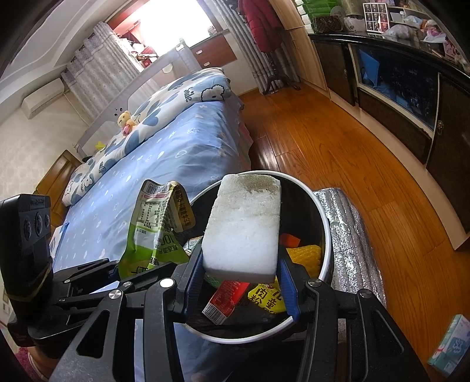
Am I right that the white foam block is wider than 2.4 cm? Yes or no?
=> Yes.
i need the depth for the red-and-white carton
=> 16.9 cm.
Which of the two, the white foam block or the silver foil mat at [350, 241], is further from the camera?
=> The silver foil mat.
